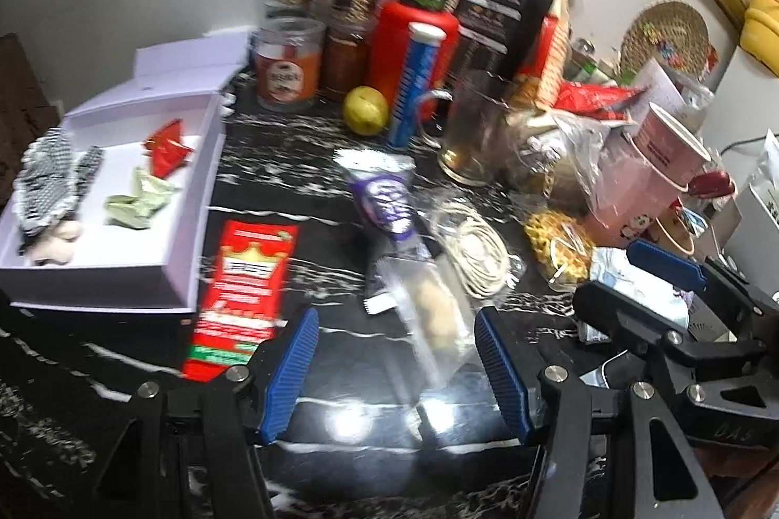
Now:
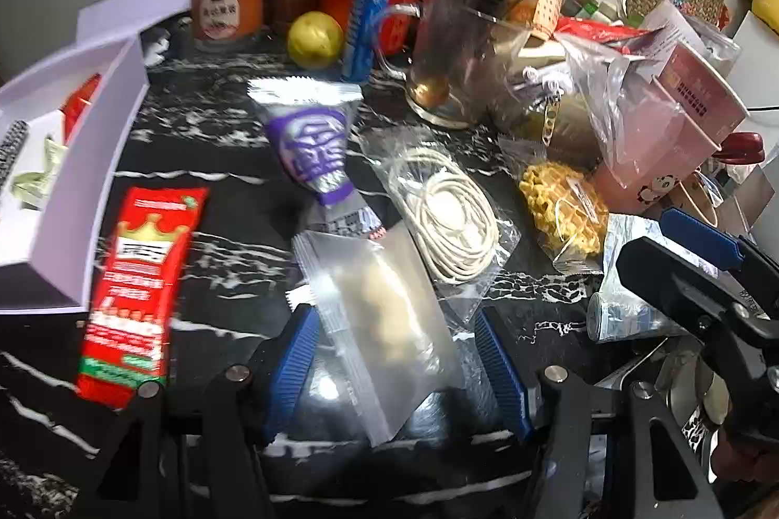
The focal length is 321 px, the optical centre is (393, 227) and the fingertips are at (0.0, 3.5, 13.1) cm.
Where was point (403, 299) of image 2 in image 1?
[449, 301]
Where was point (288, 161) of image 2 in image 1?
[370, 210]
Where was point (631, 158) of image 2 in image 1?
[610, 204]
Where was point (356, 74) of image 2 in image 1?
[400, 141]
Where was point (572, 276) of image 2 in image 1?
[566, 296]
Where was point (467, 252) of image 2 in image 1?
[487, 275]
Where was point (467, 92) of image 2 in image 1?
[485, 156]
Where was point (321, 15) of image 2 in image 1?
[372, 91]
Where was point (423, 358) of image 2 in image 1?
[461, 339]
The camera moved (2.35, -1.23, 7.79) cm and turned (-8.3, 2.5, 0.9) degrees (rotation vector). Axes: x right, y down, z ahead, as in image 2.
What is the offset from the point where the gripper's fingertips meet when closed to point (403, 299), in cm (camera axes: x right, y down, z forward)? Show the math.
Match in image 1: (449, 301)
Lens distortion: small
Corrected for the turn = (449, 301) rotated by (8.3, -2.5, -0.9) degrees = (434, 252)
Disparity in y = 252 - 299 = -47 px
Pixels from centre = 252 - 227 = 25 px
Depth = (focal length · move down - pixels from centre · move ahead) / disparity = (321 · (-1.23) - 25 · 7.79) / (-47) = (-394.83 - 194.75) / (-47) = -589.58 / (-47) = 12.5 cm
Right of the camera = (x - centre x) · depth / focal length = (403 - 393) · 12.5 / 321 = 0.4 cm
Down from the camera = (y - centre y) · depth / focal length = (299 - 227) · 12.5 / 321 = 2.8 cm
From the fingertips = (right, down, depth) - fingertips = (0.4, 2.8, 12.5) - (0.0, 3.5, 13.1) = (0.4, -0.7, -0.6) cm
Would the fingertips close on that exact spot? yes
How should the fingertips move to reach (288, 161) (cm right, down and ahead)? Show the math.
Match in image 1: (370, 210)
Lens distortion: too large to triangulate
Depth ≈ 14.7 cm
Right of the camera ≈ -5.1 cm
Down from the camera ≈ -3.2 cm
From the fingertips = (right, down, depth) - fingertips = (-5.1, -3.2, 14.7) - (0.0, 3.5, 13.1) = (-5.1, -6.7, 1.6) cm
Would the fingertips close on that exact spot? no
